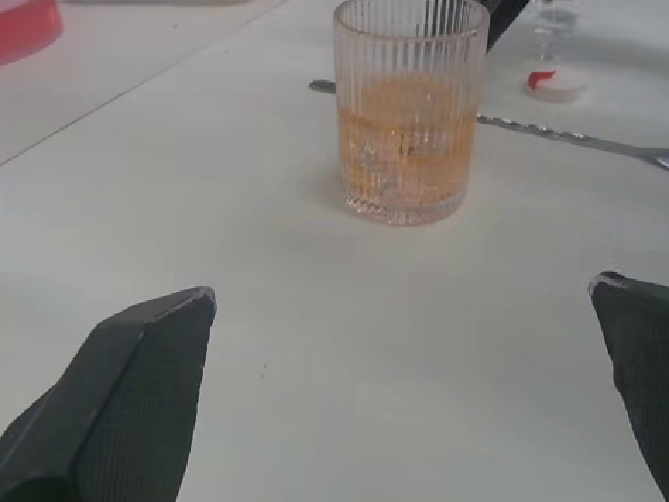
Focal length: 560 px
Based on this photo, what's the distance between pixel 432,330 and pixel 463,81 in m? ~0.107 m
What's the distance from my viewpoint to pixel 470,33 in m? ~0.227 m
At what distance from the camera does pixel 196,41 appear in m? ~0.482 m
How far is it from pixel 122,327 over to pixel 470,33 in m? ~0.200 m
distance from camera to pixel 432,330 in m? ~0.222 m
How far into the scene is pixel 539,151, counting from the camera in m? ~0.323 m
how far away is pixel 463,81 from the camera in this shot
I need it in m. ~0.237 m
